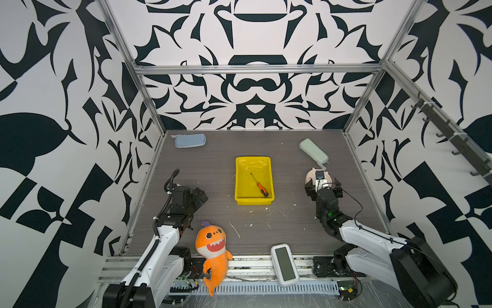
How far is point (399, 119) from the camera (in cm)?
85.7
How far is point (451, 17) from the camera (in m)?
0.648
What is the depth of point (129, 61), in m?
0.912
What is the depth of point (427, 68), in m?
0.727
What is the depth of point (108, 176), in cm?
80.4
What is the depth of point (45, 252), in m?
0.536
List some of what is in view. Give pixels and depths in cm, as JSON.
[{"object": "orange shark plush toy", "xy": [210, 240], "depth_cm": 74.1}]
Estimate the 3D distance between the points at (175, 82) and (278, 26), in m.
0.579
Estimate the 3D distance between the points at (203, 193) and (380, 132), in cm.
91.0
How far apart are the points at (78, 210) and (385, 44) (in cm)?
139.5
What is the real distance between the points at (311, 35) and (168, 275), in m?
1.045
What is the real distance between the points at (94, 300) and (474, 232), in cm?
125.8
